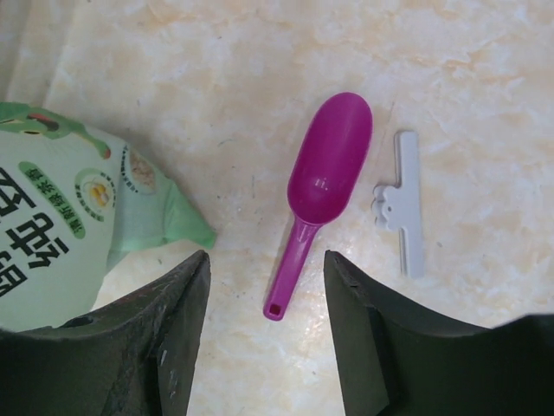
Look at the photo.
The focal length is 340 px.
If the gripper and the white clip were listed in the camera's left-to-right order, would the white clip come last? Yes
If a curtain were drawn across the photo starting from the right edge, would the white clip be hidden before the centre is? Yes
